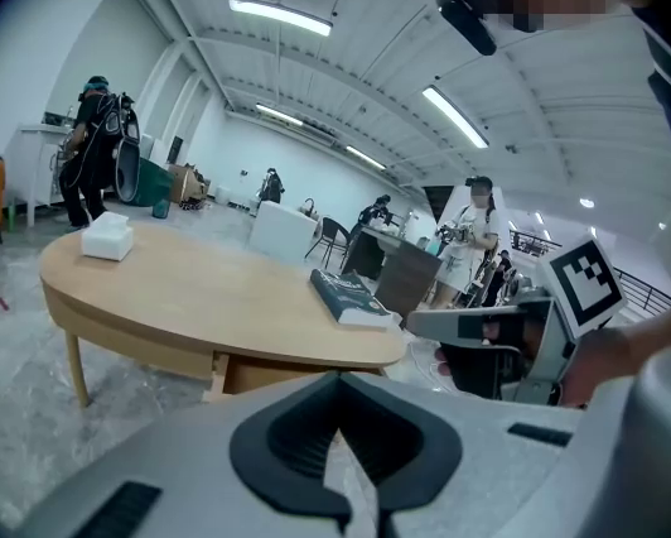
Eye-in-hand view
Euclidean the drawer near (268, 375)–the table near (189, 294) (centimetres)	22.3
farther object (point (237, 287) | the table near (189, 294))	point (237, 287)
more distant: point (449, 287) or the drawer near (268, 375)	point (449, 287)
farther item, point (217, 327) vs point (350, 167)	point (350, 167)
